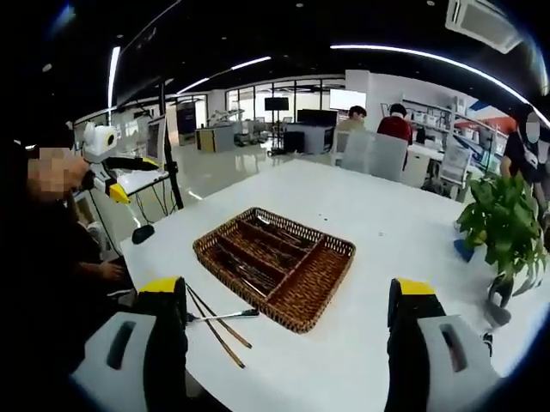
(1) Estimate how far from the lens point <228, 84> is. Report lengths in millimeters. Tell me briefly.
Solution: It's about 5555 millimetres away.
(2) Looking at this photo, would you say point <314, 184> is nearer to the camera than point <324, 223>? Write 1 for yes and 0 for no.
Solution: 0
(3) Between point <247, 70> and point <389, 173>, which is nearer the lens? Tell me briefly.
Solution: Point <389, 173> is nearer.
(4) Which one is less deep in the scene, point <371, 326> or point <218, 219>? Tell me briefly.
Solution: The closer one is point <371, 326>.
